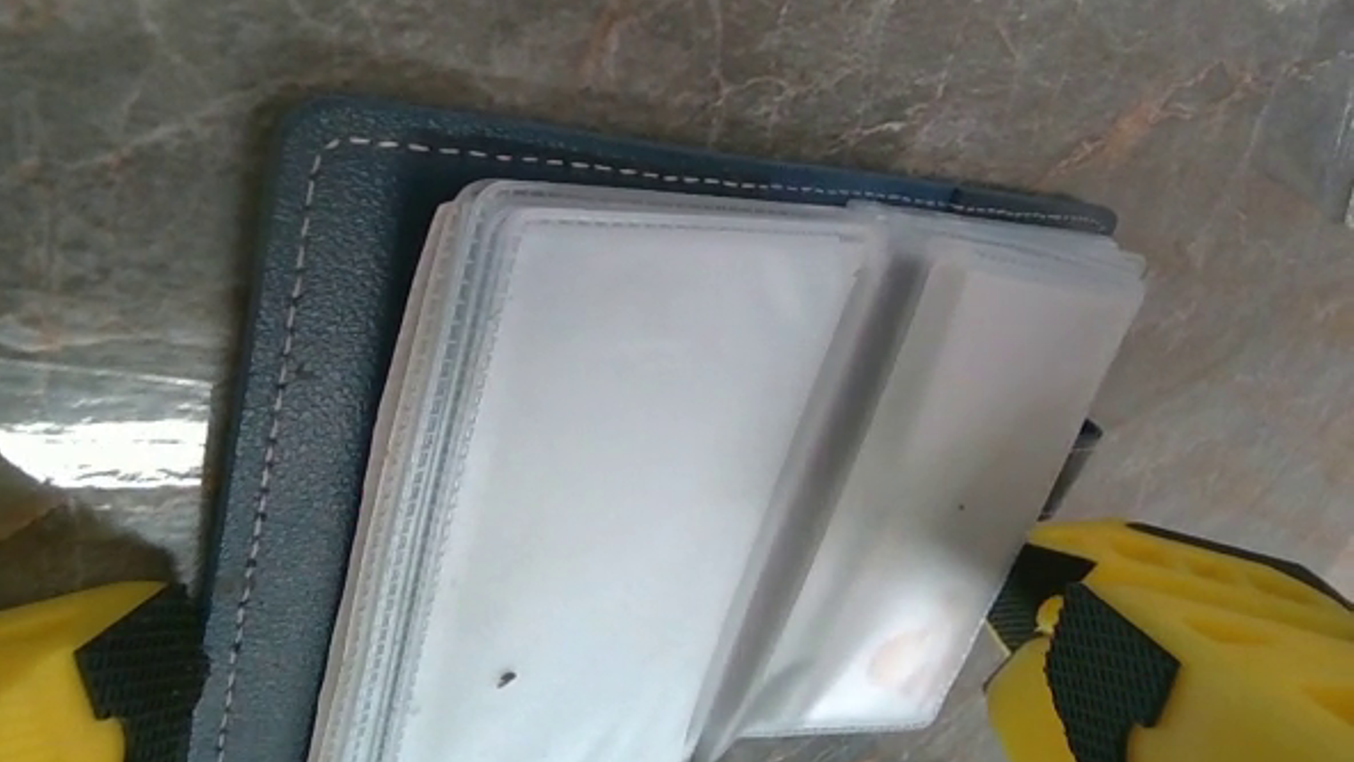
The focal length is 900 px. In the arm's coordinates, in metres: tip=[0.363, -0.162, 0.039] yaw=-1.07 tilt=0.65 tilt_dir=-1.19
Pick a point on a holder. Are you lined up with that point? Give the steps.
Holder: pixel (314, 429)
Where the gripper would land if lowered straight down: (543, 537)
Offset right in the image ≈ -0.021 m
Offset up in the image ≈ 0.020 m
Image right, in the arm's axes = (cos(yaw), sin(yaw)) = (cos(-1.07), sin(-1.07)) = (0.480, -0.877)
Image up, in the arm's axes = (-sin(yaw), cos(yaw)) = (0.877, 0.480)
Move = offset right · image right + offset up · image up = -0.021 · (0.480, -0.877) + 0.020 · (0.877, 0.480) = (0.007, 0.028) m
New position = tip + move = (0.363, -0.162) + (0.007, 0.028) = (0.370, -0.134) m
Distance to move = √(0.007² + 0.028²) = 0.029 m
Lined up (within 0.02 m)? 0.029 ≥ 0.02, so no
